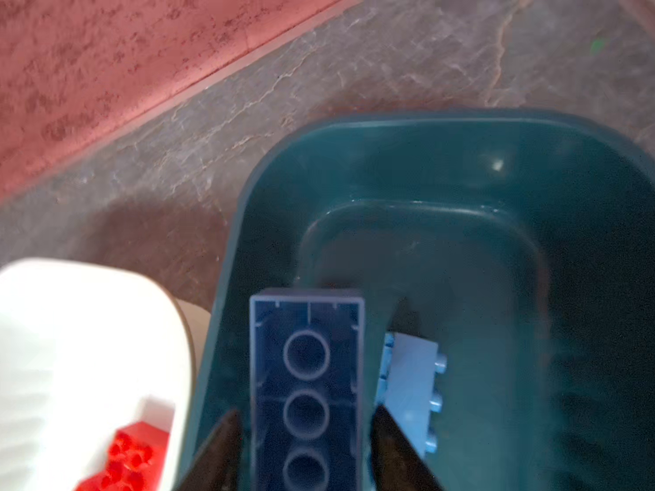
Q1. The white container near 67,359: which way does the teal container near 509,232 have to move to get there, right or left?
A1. left

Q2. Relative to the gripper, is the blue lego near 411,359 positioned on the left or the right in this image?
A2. right

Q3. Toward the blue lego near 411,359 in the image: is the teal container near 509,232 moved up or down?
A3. down

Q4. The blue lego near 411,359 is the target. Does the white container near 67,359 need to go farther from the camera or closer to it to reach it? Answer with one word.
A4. closer

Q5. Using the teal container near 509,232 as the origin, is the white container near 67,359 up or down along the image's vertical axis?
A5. down

